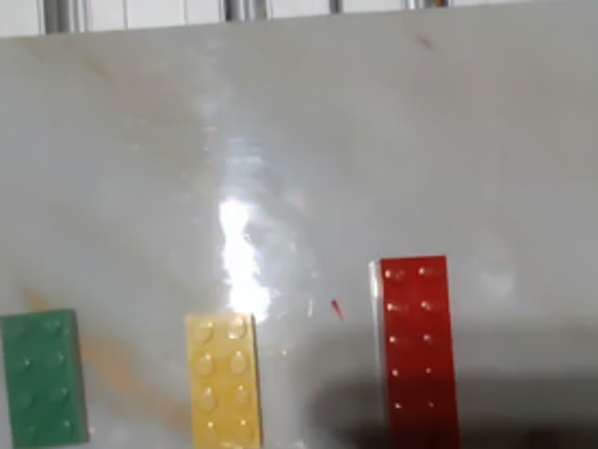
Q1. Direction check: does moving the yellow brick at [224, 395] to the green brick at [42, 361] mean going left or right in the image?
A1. left

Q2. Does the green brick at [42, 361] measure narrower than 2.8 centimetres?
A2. yep

